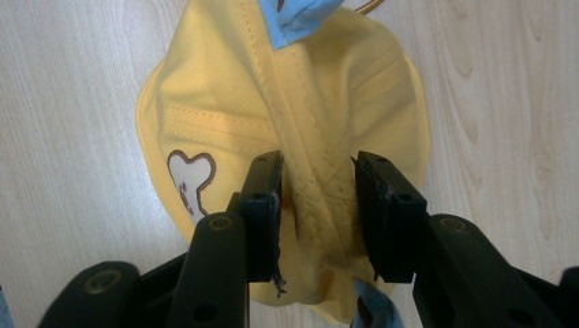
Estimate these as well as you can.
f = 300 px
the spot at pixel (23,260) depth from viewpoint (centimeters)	19.7
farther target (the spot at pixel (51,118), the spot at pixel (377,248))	spot at pixel (51,118)
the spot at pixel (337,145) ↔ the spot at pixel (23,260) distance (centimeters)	23.0
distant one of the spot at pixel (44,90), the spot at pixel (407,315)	spot at pixel (407,315)
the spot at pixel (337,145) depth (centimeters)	9.0
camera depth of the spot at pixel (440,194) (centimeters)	23.3
